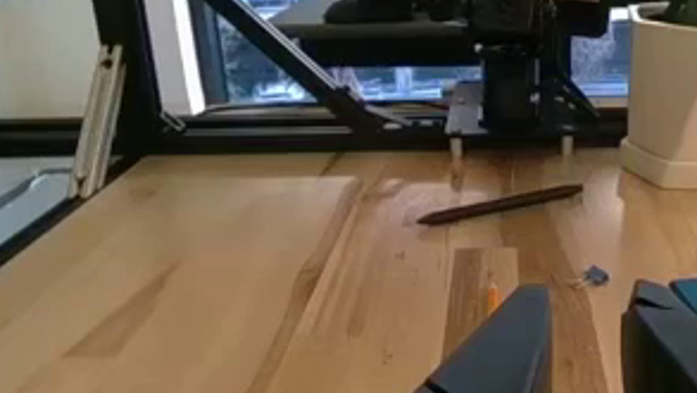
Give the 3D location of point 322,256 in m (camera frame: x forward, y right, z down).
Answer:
(0.570, -0.015, 0.042)

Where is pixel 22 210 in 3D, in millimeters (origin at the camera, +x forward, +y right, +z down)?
(698, -256, 11)

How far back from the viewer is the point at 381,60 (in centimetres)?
110.8

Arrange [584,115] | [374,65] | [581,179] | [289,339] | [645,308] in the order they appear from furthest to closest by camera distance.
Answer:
1. [374,65]
2. [584,115]
3. [581,179]
4. [289,339]
5. [645,308]

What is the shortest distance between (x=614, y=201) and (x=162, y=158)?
0.439 metres

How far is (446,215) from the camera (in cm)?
61.2

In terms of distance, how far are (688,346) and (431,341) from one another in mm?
378

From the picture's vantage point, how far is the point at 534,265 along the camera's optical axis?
0.525 m

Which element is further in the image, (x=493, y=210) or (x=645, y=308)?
(x=493, y=210)

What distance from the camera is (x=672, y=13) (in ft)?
1.999

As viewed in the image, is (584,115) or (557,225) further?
(584,115)

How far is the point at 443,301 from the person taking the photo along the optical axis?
0.493 m

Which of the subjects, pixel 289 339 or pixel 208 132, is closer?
pixel 289 339

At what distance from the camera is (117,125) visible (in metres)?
0.806

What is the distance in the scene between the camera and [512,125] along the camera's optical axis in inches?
29.49

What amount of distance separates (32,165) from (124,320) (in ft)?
1.288

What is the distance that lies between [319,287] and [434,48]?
61.1cm

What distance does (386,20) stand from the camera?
1.116 m

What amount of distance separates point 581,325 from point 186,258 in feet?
0.945

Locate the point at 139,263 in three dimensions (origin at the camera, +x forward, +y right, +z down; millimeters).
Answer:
(588, -141, 46)

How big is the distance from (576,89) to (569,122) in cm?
4.0

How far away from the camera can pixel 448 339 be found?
0.450 meters

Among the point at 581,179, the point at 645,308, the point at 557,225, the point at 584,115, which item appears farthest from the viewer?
the point at 584,115
